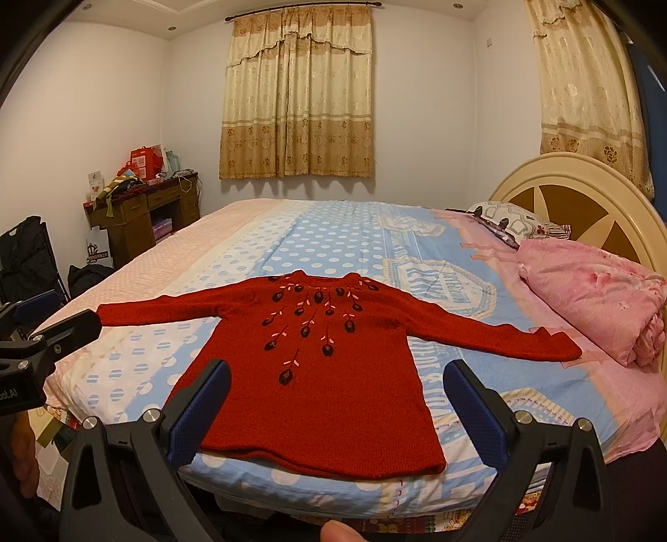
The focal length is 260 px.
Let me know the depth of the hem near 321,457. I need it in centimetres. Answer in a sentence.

The camera is separated from the hem near 321,457 by 23.2 cm.

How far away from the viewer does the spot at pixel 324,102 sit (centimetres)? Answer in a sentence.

Looking through the camera, the spot at pixel 324,102 is about 185.6 cm away.

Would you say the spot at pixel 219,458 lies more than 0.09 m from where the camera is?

yep

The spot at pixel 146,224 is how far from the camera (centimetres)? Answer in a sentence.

The depth of the spot at pixel 146,224 is 162.3 cm.

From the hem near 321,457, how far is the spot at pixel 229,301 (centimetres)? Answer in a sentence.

The distance of the hem near 321,457 from the spot at pixel 229,301 is about 41.2 cm.

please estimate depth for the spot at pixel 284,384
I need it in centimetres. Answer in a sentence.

Seen from the camera, the spot at pixel 284,384 lies at a depth of 34.1 cm.

